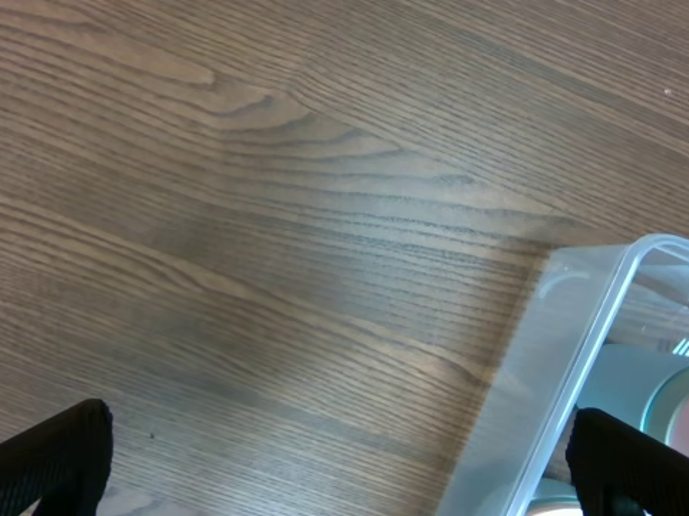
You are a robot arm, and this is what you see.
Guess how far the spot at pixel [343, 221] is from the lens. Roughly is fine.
around 316 mm
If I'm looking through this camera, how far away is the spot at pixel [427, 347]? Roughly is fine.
around 327 mm
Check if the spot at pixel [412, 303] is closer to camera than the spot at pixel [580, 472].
nope
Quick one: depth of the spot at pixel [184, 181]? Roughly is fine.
around 305 mm
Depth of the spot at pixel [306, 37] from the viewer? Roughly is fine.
around 306 mm
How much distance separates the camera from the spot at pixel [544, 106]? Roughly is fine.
around 323 mm
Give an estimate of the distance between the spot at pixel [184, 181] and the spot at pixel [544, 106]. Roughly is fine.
around 251 mm
